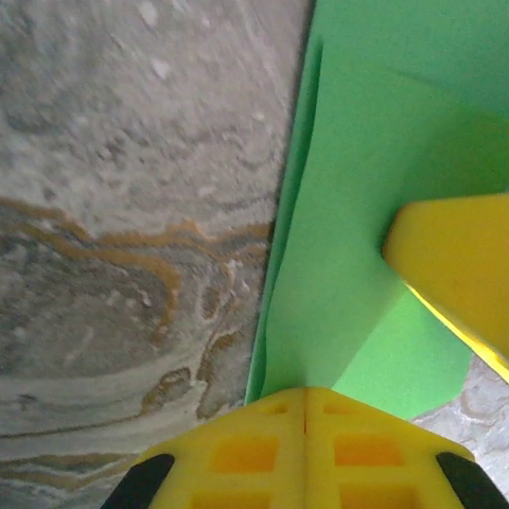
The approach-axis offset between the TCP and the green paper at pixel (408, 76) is 2.7 cm.
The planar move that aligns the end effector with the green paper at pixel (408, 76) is 2.2 cm to the right and 6.8 cm up.
